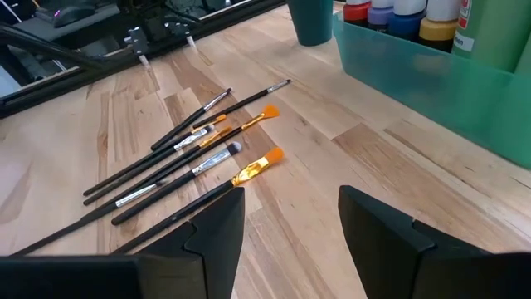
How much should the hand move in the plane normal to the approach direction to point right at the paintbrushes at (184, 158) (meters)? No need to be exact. The alignment correction needed for the paintbrushes at (184, 158) in the gripper frame is 0.10 meters to the left and 0.05 meters down.
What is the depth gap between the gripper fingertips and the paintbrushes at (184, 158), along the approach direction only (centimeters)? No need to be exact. 17 centimeters or so.
